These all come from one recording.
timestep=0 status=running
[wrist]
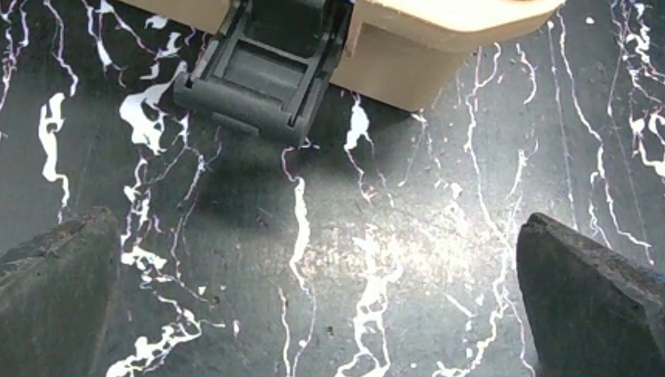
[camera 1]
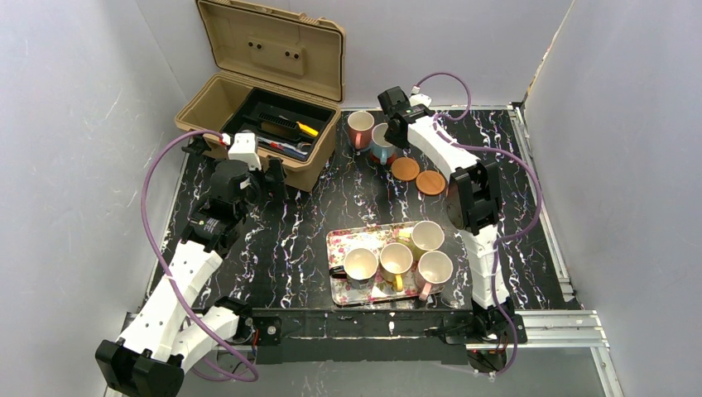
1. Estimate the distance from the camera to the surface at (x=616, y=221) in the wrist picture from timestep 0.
Estimated at 39.9 centimeters.
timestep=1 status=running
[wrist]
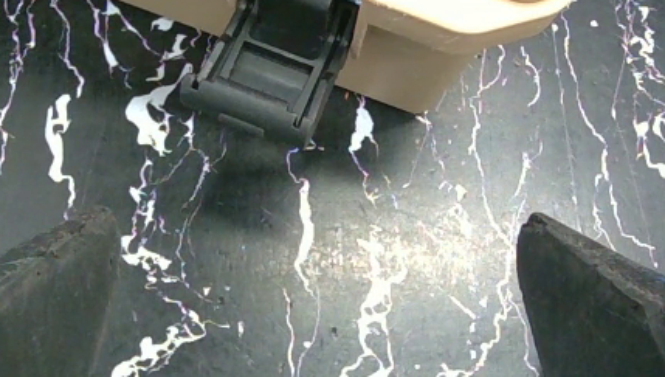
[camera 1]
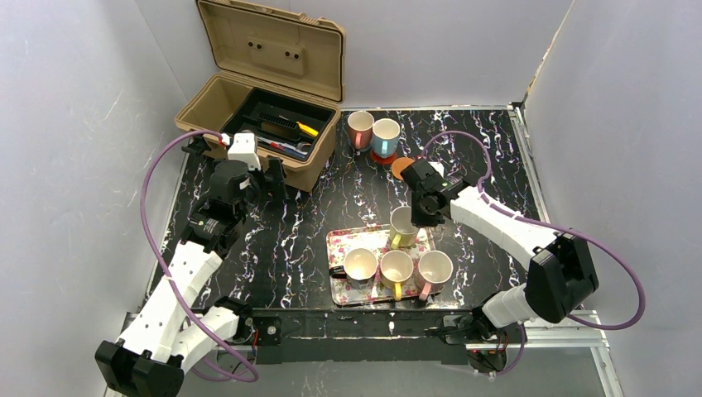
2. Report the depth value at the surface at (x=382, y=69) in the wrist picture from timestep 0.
It's 34.1 centimeters away.
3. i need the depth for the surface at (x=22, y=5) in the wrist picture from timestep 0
The depth is 39.8 centimeters.
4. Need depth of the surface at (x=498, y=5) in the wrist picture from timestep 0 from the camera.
The surface at (x=498, y=5) in the wrist picture from timestep 0 sits about 22.9 centimeters away.
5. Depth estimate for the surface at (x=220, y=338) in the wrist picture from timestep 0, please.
Roughly 36.7 centimeters from the viewpoint.
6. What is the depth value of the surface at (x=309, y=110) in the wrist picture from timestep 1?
25.4 centimeters, roughly.
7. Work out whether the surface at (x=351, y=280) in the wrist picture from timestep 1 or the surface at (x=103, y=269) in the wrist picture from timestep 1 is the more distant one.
Farther: the surface at (x=351, y=280) in the wrist picture from timestep 1
